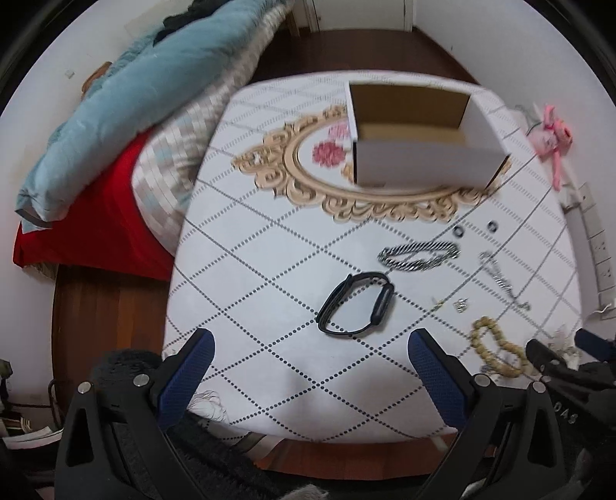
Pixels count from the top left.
[INFO] depth offset the spot at pixel <141, 256> relative to the spot at pixel <495, 380>: 242 mm
[INFO] closest between the spot at pixel <157, 92> and the spot at pixel <391, 146>: the spot at pixel <391, 146>
[INFO] the spot at pixel <163, 135> depth: 325 mm
[INFO] the spot at pixel <275, 280> range from camera: 242 mm
